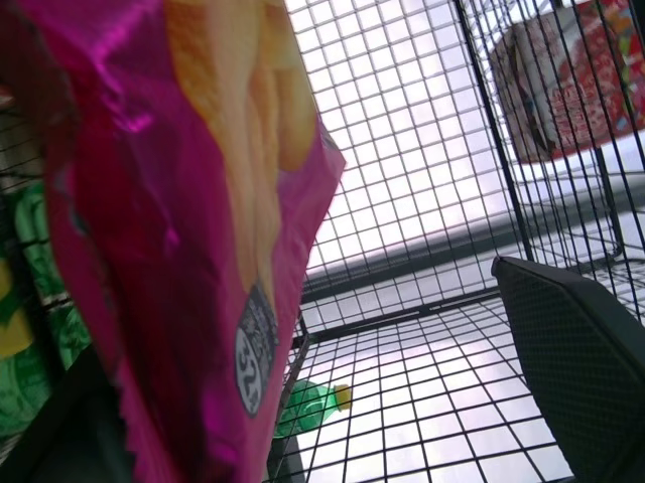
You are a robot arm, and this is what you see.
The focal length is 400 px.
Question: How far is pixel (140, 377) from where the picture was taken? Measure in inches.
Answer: 2 inches

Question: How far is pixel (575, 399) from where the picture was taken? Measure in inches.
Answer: 3 inches

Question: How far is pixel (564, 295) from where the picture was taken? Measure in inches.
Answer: 3 inches

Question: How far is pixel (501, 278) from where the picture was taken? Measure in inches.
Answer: 4 inches

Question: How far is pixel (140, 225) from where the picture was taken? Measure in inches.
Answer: 2 inches

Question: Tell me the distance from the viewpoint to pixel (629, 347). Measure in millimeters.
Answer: 61 millimeters

